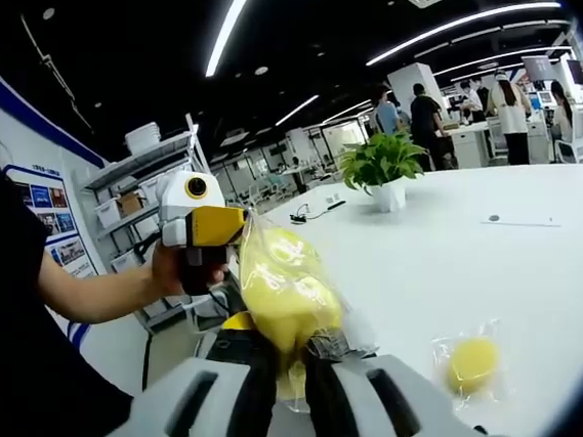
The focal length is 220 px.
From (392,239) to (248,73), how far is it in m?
3.579

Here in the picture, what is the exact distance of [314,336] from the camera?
7.6cm

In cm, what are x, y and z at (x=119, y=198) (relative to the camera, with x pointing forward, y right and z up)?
(164.7, -171.9, 19.1)

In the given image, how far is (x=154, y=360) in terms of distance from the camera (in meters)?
1.389

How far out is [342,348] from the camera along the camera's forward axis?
0.232ft

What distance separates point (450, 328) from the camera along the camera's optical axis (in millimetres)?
259

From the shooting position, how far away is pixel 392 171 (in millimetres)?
737

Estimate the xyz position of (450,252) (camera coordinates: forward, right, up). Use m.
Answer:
(0.433, 0.399, -0.088)

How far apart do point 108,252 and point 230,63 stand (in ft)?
9.838

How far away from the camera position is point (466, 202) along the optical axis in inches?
23.14

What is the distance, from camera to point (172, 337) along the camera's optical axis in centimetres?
171.5

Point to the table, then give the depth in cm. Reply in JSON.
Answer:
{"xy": [454, 257], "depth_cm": 40.9}

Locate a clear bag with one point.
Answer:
[282,290]

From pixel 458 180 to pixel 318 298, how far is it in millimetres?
1060

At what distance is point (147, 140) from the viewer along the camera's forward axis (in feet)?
5.907

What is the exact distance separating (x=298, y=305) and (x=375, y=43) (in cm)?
453.1

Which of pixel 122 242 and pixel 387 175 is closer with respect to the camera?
pixel 387 175

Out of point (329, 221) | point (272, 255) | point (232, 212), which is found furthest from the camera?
point (329, 221)

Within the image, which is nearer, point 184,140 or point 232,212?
point 232,212
